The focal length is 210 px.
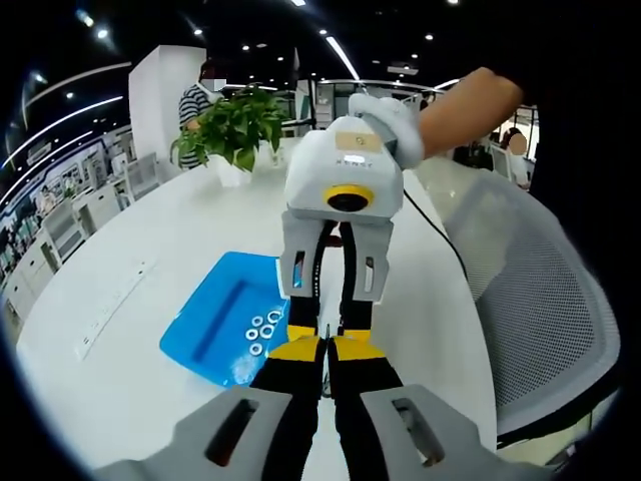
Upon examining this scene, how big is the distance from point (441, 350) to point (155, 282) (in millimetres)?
456

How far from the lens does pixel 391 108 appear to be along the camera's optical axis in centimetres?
10.4

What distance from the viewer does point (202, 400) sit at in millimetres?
148

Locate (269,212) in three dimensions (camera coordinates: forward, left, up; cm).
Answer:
(48.3, 13.0, 6.8)

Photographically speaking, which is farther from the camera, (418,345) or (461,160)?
(461,160)

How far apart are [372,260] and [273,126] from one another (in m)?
0.569

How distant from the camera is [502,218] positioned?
28.7cm

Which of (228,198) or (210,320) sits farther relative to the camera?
(228,198)

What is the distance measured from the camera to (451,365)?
17.7cm

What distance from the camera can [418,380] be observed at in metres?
0.171

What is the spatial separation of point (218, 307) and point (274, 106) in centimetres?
59.7

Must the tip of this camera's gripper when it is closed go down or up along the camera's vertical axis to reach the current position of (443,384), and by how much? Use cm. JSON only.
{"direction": "down", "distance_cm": 9.2}

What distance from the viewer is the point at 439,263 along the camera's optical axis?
32.1 centimetres

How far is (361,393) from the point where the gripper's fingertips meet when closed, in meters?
0.062

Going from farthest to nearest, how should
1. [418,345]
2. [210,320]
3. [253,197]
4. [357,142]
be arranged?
[253,197], [210,320], [418,345], [357,142]

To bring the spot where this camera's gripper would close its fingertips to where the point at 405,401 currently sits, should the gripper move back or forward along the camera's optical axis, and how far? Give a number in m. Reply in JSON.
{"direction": "back", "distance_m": 0.067}

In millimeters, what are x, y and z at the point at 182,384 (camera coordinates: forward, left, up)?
(157, 161, -161)

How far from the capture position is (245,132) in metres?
0.465

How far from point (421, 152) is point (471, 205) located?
0.358m

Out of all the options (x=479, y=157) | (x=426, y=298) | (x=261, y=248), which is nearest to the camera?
(x=426, y=298)

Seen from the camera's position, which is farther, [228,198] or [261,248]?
[228,198]

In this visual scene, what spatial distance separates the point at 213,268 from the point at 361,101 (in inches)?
9.69

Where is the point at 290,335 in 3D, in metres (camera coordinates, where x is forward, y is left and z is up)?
(0.144, 0.025, -0.069)

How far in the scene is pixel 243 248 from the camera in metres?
0.372

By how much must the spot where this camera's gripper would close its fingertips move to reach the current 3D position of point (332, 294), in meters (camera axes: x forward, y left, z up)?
(0.165, -0.006, -0.012)

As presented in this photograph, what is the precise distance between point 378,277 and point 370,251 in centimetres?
2.1

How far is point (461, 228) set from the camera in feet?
1.261
